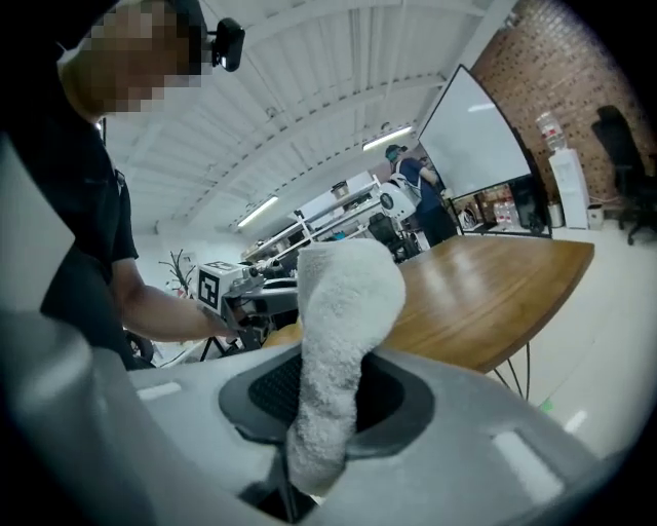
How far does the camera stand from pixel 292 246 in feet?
12.183

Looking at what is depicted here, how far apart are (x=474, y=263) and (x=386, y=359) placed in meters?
0.462

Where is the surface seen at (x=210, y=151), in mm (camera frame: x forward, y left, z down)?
(1541, 1641, -1551)

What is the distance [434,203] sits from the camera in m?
1.238

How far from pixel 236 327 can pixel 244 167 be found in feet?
9.133

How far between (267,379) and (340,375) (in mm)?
38

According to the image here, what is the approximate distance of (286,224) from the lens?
4.611m

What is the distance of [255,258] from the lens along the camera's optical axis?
3968mm

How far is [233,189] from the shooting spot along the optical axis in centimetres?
262.1

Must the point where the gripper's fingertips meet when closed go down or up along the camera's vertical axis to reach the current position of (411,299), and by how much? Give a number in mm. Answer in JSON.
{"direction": "down", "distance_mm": 40}

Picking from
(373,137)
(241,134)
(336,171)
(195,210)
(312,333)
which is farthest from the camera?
(336,171)

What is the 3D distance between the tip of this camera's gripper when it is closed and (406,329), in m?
0.251

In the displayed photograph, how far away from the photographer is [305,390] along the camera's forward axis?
7.1cm

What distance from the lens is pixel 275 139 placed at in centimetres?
193.8

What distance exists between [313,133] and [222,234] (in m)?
3.101

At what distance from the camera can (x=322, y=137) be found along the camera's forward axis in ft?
8.089

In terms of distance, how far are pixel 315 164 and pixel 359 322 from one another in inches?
158.54

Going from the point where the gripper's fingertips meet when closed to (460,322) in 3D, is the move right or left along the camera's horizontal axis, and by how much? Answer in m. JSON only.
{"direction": "right", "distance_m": 0.233}

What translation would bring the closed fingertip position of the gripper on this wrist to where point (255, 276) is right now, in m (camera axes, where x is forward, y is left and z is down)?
(0.146, 0.123, -0.031)

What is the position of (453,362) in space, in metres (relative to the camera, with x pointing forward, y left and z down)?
(0.157, -0.168, 0.134)

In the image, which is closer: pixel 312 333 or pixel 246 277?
pixel 312 333

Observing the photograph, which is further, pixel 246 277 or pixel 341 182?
pixel 341 182

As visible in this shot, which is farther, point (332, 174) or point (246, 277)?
point (332, 174)

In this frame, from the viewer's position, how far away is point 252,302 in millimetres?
195

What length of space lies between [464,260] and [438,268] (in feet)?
0.279

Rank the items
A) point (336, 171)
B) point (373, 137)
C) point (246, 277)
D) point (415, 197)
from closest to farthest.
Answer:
point (246, 277) < point (415, 197) < point (373, 137) < point (336, 171)

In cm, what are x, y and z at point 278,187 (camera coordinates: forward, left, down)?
(347.8, 126.0, -187.8)
